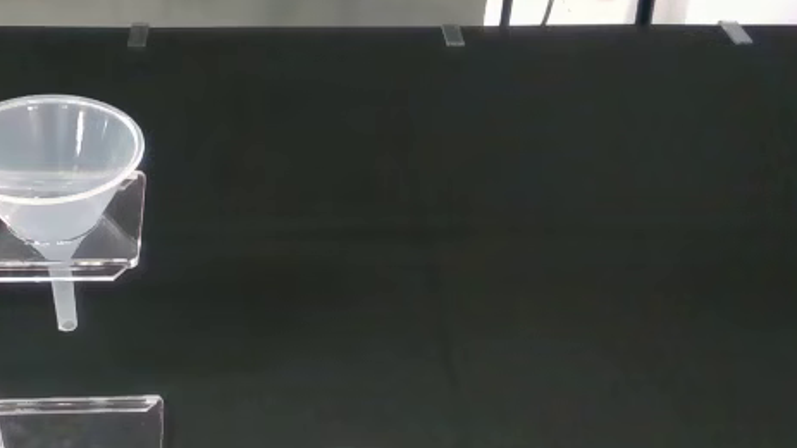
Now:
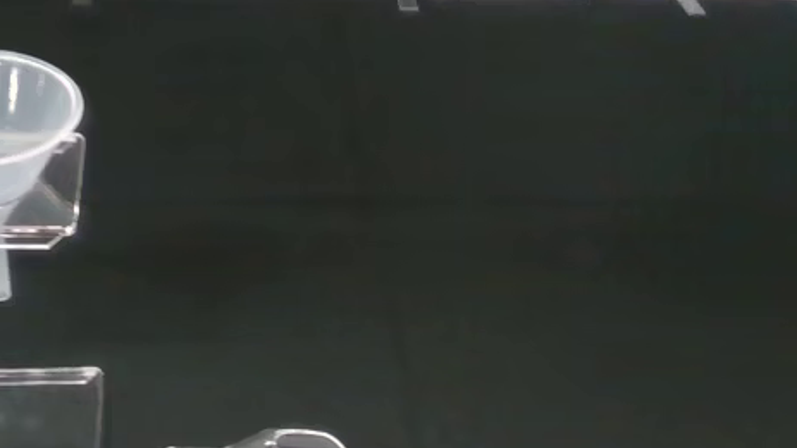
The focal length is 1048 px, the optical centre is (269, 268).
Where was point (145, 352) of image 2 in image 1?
[204, 380]
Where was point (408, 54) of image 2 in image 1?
[456, 87]
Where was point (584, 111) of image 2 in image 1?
[632, 139]
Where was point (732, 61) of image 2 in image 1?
[781, 87]
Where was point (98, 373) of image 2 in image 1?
[159, 400]
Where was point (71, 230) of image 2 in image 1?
[134, 262]
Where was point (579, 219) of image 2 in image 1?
[629, 246]
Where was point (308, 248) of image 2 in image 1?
[361, 278]
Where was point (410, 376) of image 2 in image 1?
[463, 402]
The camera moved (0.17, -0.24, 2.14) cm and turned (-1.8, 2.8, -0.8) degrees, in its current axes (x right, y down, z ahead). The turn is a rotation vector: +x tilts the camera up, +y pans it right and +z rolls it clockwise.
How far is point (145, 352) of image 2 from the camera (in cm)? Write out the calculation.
In image 1: (204, 380)
Lens distortion: small
Corrected for the turn = (204, 380) rotated by (1.8, -2.8, 0.8) degrees = (151, 346)
Shift in x = 151 - 145 = 6 px, too small to triangulate
Depth ~ 65.9 cm
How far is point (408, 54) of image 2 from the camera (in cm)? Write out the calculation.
In image 1: (456, 87)
Lens distortion: small
Corrected for the turn = (456, 87) rotated by (1.8, -2.8, 0.8) degrees = (407, 57)
Shift in y = 57 - 54 = 3 px, too small to triangulate
Depth ~ 95.0 cm
